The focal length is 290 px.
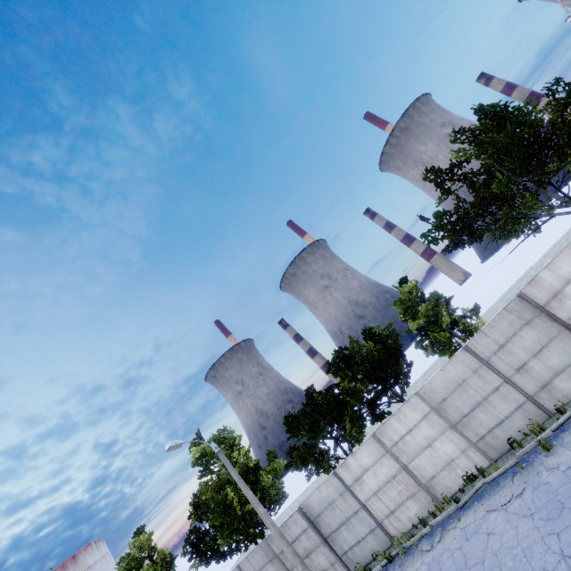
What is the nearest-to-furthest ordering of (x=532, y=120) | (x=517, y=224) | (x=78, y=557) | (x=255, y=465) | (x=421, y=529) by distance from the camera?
(x=532, y=120) < (x=421, y=529) < (x=517, y=224) < (x=255, y=465) < (x=78, y=557)

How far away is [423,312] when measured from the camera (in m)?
16.9

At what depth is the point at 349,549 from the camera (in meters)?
13.7

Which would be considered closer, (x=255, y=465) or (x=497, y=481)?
(x=497, y=481)

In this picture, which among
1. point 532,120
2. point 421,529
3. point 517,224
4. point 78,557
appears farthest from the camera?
point 78,557

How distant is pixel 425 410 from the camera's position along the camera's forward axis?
12.6m

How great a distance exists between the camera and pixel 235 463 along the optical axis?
1892 centimetres

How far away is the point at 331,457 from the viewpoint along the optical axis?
18.2 meters

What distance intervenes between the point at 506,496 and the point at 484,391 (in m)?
3.52

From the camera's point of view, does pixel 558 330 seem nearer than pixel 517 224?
Yes

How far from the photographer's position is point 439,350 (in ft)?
51.7

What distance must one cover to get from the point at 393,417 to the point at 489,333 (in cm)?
555

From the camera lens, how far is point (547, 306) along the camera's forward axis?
1098cm

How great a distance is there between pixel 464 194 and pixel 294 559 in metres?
89.7

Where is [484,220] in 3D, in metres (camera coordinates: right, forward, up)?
(11.91, 17.12, 3.88)

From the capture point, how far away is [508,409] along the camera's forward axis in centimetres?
1132

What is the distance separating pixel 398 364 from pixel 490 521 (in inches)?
377

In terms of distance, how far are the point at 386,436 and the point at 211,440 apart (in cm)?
1374

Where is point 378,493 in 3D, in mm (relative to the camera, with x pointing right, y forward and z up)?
(4335, 13273, -9685)

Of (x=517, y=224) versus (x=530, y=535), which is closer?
(x=530, y=535)

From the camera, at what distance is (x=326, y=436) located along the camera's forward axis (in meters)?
17.4

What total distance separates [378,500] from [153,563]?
22399 mm

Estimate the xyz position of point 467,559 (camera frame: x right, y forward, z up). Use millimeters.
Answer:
(5743, 9031, -8678)
